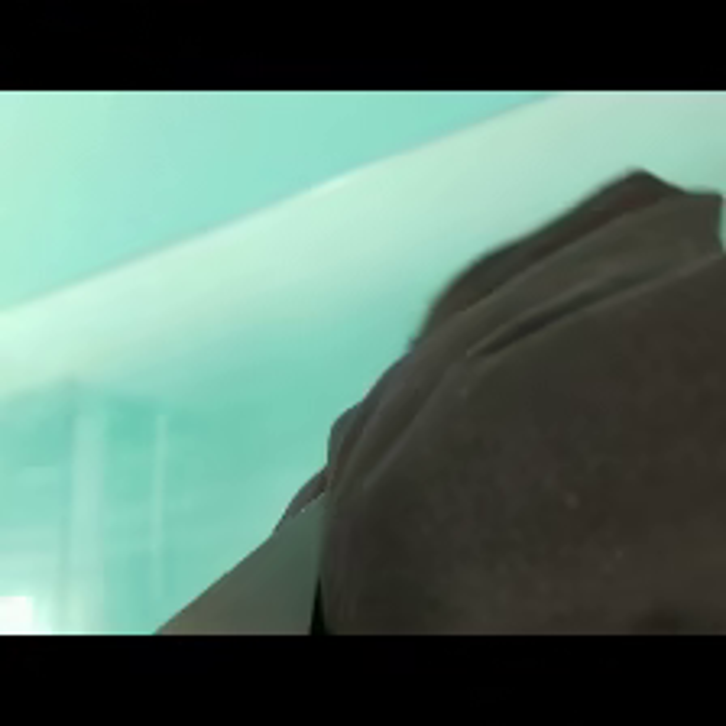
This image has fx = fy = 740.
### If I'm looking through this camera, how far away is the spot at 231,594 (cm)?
12.0

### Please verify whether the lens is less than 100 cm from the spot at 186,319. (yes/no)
yes

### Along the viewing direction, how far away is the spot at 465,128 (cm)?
50.6

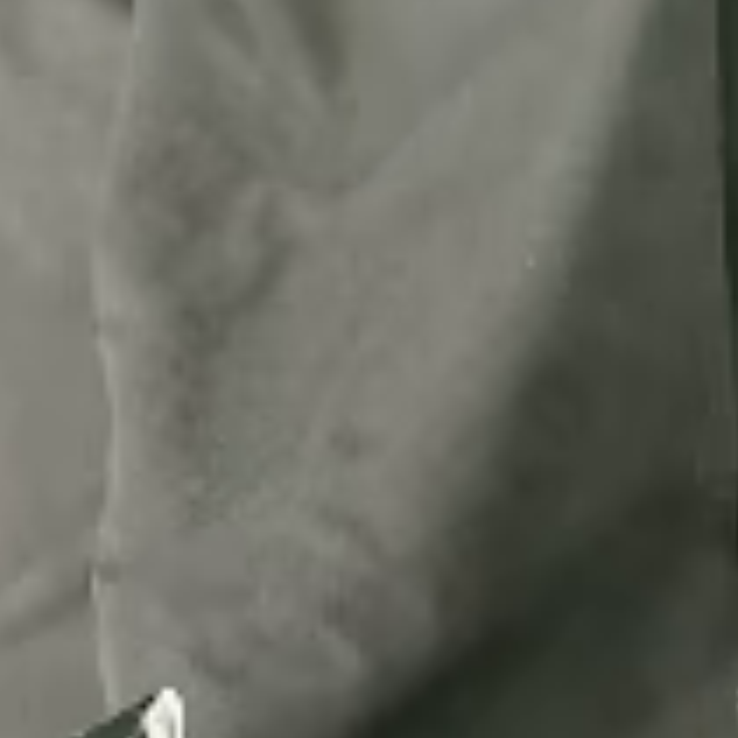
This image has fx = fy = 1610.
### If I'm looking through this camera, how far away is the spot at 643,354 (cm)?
34.5

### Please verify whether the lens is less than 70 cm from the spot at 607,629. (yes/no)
yes

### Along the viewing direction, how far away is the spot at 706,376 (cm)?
35.2

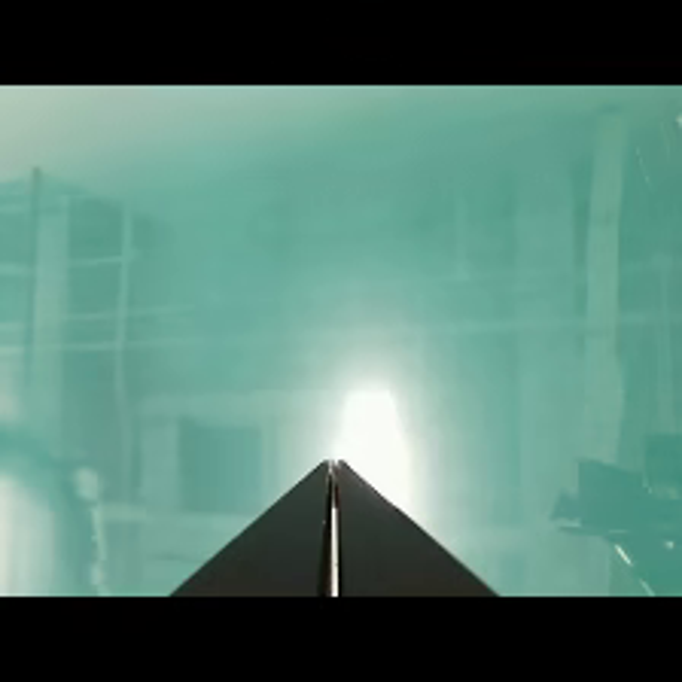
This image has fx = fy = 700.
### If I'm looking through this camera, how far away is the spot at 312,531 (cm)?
12.6

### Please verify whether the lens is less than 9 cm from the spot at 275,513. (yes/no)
no

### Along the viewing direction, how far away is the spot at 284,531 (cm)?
12.5

